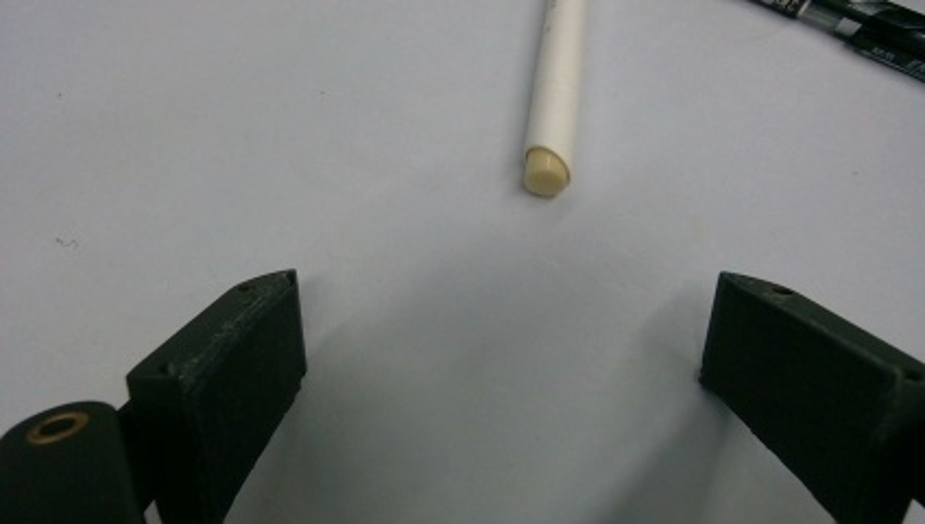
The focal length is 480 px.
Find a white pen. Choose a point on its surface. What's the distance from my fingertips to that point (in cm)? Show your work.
Where the fingertips would meet: pixel (503, 293), depth ≈ 11.4 cm
White pen: pixel (553, 99), depth ≈ 12.8 cm
Forward = object depth − fingertip depth = 12.8 − 11.4 = 1.4 cm
Right of the fingertips ≈ 1.5 cm
Down from the fingertips ≈ -5.2 cm
Distance = √(forward² + right² + down²) = √(1.4² + 1.5² + (-5.2)²) = 5.6 cm
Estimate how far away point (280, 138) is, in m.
0.13
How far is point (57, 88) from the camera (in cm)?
14.1
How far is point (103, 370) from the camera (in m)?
0.10
